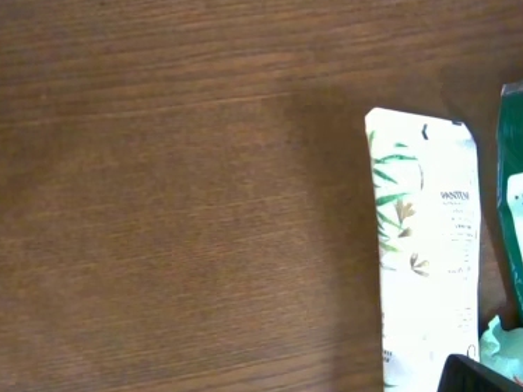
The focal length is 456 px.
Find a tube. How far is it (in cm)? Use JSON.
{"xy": [427, 252], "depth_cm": 18.8}
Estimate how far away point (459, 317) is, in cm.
19.7
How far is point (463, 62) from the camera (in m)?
0.239
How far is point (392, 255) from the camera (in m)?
0.197
